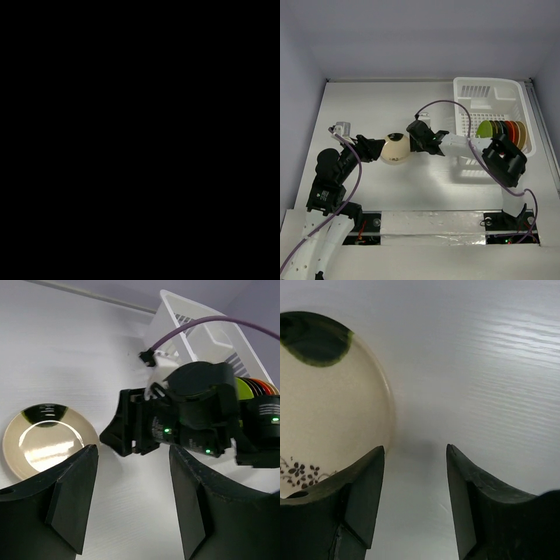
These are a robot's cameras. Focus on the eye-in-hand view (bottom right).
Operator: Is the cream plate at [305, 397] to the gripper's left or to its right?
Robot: Left.
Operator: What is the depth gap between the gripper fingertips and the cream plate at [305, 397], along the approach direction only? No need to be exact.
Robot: Around 5 centimeters.
